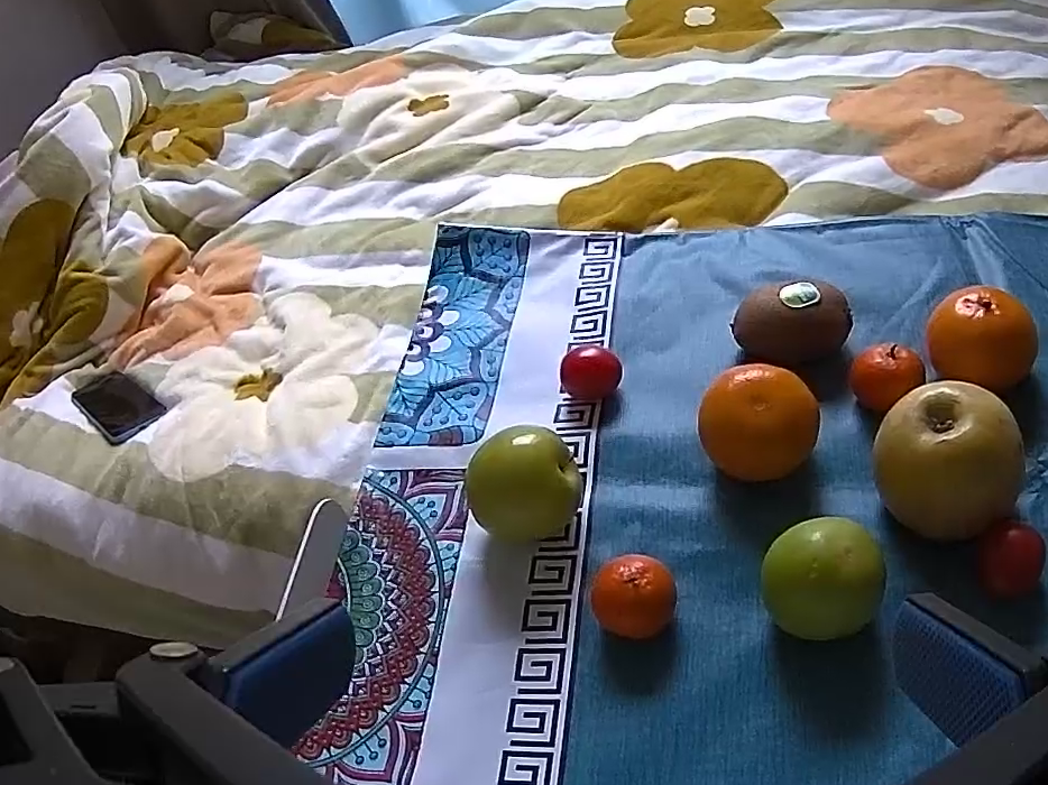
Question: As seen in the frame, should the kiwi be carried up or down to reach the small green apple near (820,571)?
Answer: down

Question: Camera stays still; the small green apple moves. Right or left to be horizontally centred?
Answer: left

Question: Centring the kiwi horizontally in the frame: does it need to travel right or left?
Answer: left

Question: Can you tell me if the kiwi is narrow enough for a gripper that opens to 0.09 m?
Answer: yes

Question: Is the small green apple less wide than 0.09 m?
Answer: yes

